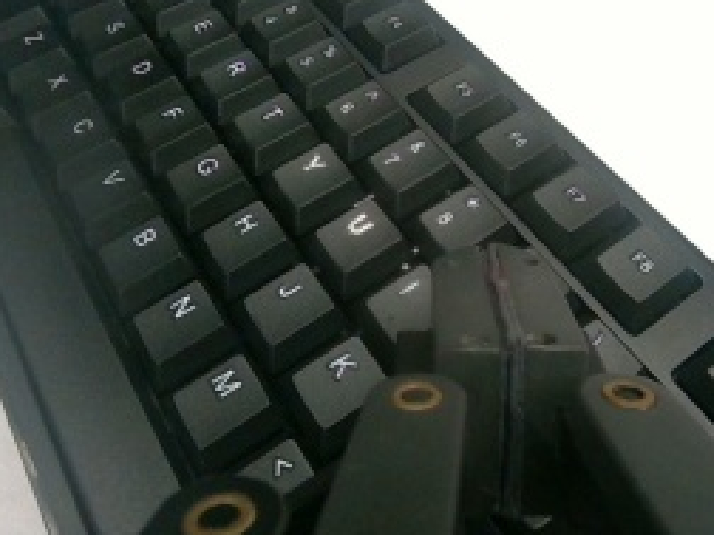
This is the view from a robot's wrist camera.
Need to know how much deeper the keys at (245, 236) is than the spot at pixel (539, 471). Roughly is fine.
roughly 2 in
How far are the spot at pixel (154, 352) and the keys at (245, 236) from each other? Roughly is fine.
roughly 1 in
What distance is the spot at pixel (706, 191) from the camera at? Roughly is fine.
roughly 6 in
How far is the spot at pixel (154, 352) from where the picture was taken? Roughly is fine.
roughly 5 in
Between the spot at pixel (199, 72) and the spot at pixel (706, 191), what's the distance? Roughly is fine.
roughly 5 in
